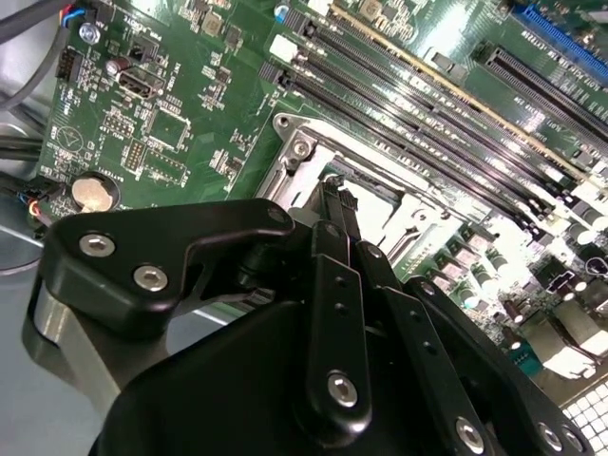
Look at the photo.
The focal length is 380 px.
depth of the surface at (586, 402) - 0.201 meters
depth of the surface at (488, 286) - 0.204 meters
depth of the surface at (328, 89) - 0.160 meters
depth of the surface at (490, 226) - 0.196 meters
